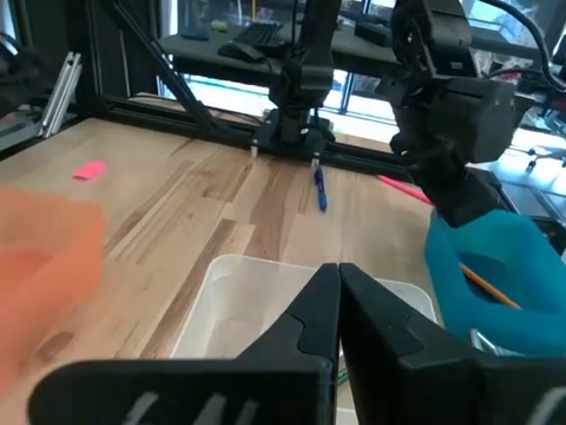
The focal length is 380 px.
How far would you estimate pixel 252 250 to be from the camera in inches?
17.56

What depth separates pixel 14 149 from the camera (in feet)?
1.876

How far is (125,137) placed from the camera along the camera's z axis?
2.165ft

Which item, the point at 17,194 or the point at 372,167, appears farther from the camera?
the point at 372,167

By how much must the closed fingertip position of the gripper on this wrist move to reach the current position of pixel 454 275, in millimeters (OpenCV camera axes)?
(153, 44, 261)

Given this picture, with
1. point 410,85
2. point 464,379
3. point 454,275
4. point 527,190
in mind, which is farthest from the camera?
point 527,190

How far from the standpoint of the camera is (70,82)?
25.56 inches

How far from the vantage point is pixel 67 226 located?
375 mm

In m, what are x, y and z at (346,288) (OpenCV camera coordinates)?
(0.014, 0.017, 0.086)

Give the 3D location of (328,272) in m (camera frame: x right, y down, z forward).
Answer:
(0.012, 0.015, 0.097)

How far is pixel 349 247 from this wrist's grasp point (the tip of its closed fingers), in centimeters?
37.6

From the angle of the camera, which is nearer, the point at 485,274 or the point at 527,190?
the point at 485,274

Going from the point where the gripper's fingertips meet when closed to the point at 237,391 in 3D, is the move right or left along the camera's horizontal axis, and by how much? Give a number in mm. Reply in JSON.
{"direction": "left", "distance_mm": 21}

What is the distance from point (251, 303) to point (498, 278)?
0.312 m

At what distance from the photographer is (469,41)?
374mm

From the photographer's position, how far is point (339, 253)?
1.518 ft

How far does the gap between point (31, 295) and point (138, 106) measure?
1.735 feet

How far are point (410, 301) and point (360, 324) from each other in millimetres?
273

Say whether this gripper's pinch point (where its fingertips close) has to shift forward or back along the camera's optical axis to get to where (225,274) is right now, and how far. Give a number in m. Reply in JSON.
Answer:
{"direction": "forward", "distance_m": 0.221}

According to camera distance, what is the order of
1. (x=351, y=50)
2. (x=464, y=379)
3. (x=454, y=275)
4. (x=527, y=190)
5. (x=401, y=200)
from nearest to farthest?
(x=464, y=379)
(x=454, y=275)
(x=401, y=200)
(x=351, y=50)
(x=527, y=190)

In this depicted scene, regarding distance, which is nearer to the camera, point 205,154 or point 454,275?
point 454,275

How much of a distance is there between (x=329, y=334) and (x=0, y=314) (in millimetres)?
264

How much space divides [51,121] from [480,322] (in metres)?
0.668

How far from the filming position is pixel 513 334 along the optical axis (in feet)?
1.080

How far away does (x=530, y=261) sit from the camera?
0.435 m

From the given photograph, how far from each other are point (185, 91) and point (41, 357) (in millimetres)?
482

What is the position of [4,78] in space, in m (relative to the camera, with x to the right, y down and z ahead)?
(-0.245, -0.118, 0.349)
